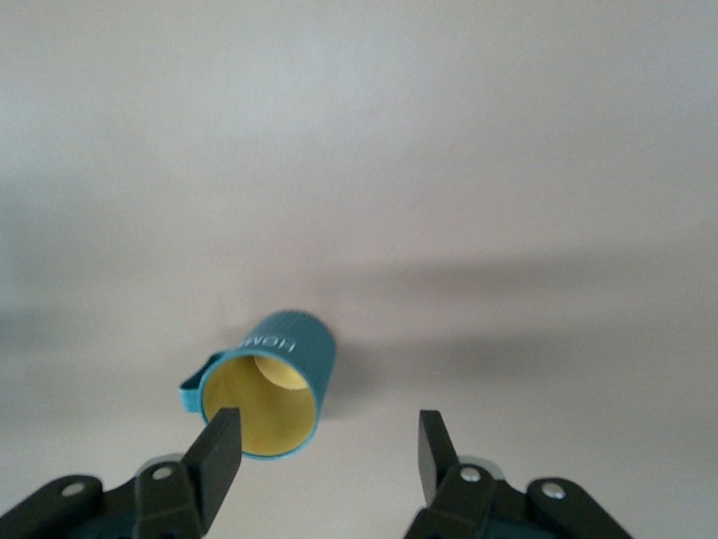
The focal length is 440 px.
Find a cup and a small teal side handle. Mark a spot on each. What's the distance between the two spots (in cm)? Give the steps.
Cup: at (273, 376), depth ≈ 35.6 cm
Small teal side handle: at (185, 392), depth ≈ 32.4 cm
Offset in the image plane ≈ 5.9 cm
Depth offset = 35.6 − 32.4 = 3.2 cm
Total distance = √(offset in the image plane² + depth offset²) = √(5.9² + 3.2²) = 6.7 cm
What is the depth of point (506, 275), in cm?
34.1
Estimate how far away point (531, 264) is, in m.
0.337
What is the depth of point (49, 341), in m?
0.389
